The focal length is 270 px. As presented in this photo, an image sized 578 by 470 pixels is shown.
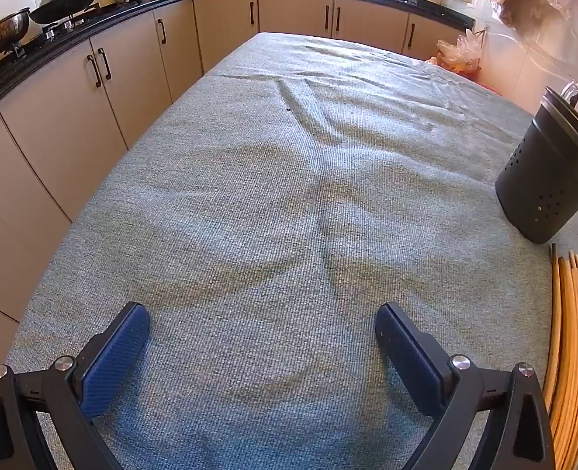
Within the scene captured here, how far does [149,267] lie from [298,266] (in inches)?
2.92

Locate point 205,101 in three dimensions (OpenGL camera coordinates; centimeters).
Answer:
(-7.4, 12.1, -21.3)

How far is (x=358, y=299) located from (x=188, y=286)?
0.263 feet

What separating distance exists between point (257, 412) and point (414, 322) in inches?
3.27

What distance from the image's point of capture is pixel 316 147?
0.183 meters

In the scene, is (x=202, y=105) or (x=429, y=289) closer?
(x=429, y=289)

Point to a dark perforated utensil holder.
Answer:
(549, 172)

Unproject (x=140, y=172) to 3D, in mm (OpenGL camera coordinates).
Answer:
(-99, 42, -157)

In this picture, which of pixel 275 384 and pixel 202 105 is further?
pixel 202 105

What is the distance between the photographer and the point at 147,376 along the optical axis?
91mm

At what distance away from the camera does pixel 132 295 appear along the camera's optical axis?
0.111 m

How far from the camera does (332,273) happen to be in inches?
5.09

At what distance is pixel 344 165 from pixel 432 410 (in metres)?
0.152

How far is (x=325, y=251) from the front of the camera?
0.446ft

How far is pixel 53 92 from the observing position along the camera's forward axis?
453 millimetres

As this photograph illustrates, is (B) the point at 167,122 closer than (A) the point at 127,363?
No

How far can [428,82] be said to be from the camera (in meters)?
0.298

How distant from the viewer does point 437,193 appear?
0.553 ft
